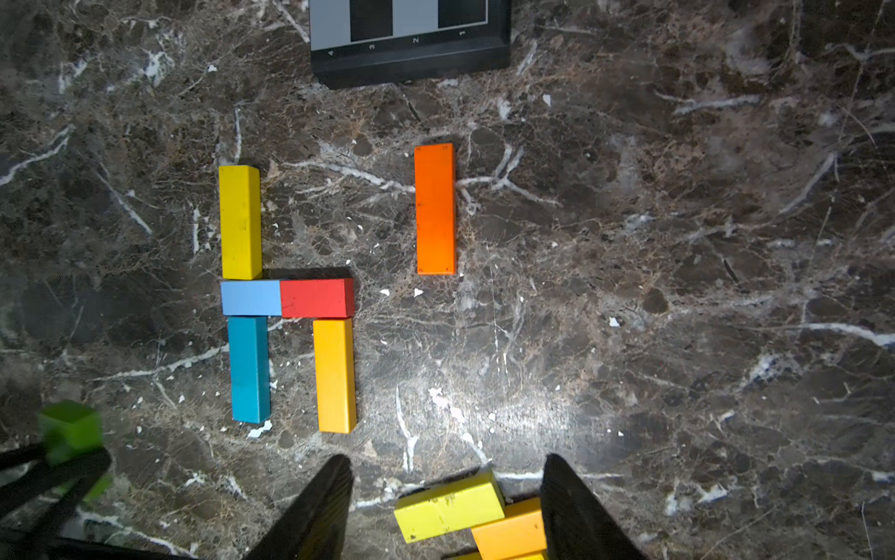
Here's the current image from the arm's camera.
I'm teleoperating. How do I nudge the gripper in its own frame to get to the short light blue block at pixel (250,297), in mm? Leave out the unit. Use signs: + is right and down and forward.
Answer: (-169, 42, 175)
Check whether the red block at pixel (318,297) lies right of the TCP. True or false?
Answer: false
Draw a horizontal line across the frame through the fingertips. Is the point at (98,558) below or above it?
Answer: below
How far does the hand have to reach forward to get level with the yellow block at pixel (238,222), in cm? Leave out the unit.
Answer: 19.9
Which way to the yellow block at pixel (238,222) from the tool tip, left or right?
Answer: left
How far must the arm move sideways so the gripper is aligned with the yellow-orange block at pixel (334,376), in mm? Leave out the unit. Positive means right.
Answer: -93
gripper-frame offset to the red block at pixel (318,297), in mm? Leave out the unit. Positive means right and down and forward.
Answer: (-105, 36, 164)
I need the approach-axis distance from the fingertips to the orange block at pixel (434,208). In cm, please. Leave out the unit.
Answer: 17.0
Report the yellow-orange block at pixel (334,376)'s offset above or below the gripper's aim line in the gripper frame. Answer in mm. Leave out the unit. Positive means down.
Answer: 93
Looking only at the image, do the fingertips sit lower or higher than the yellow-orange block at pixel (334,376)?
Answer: lower
